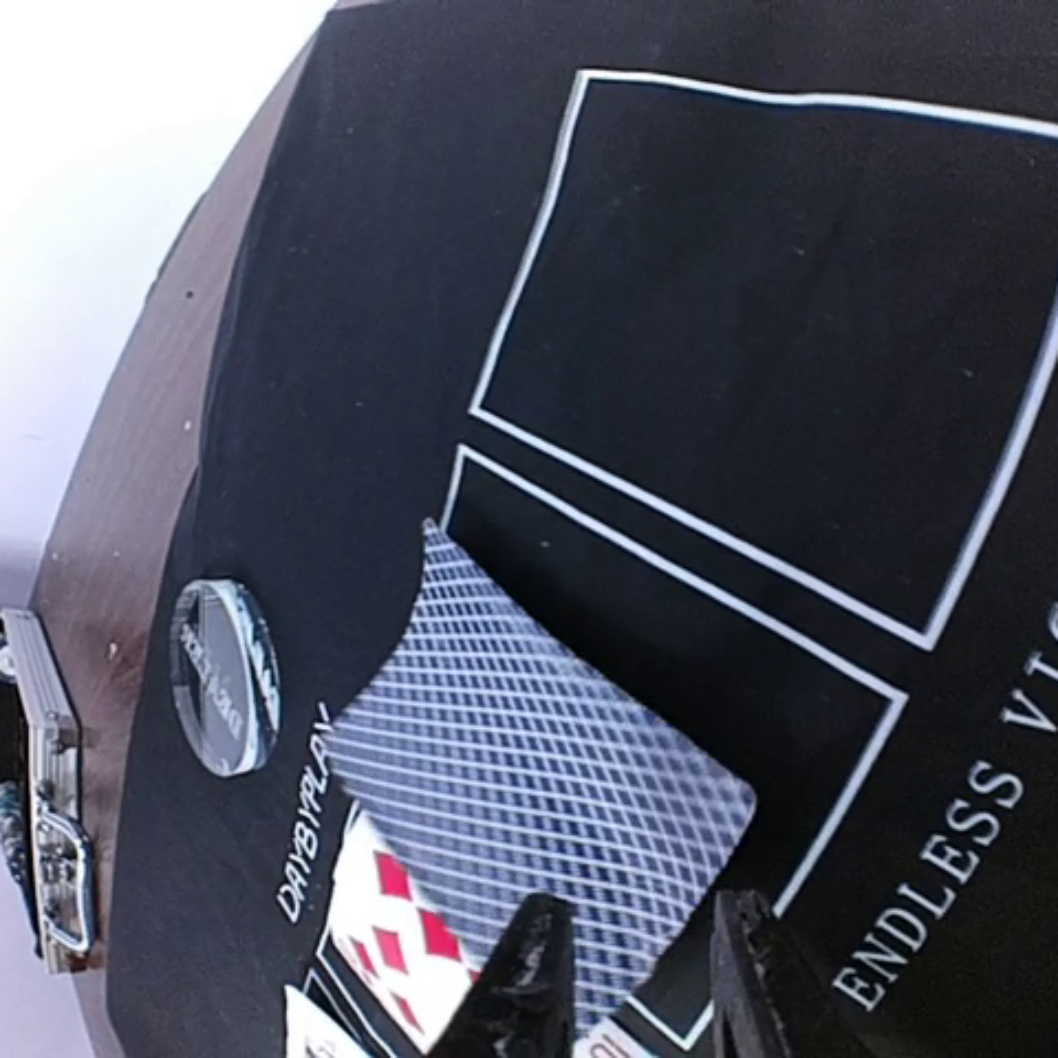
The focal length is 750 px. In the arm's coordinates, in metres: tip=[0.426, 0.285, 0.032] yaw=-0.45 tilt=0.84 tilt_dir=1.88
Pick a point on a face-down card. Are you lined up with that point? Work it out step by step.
Face-down card: pixel (543, 807)
Going straight down, the gripper lands at: (642, 926)
Error right in the picture ≈ -0.022 m
Error up in the picture ≈ 0.014 m
Picture right, in the arm's axes = (cos(yaw), sin(yaw)) = (cos(-0.45), sin(-0.45)) = (0.900, -0.435)
Picture up, in the arm's axes = (-sin(yaw), cos(yaw)) = (0.435, 0.900)
Move = error right · picture right + error up · picture up = -0.022 · (0.900, -0.435) + 0.014 · (0.435, 0.900) = (-0.014, 0.022) m
Goal = tip + move = (0.426, 0.285) + (-0.014, 0.022) = (0.412, 0.307) m
Distance to move = √((-0.014)² + 0.022²) = 0.026 m
Lined up (within 0.02 m)? 0.026 ≥ 0.02, so no
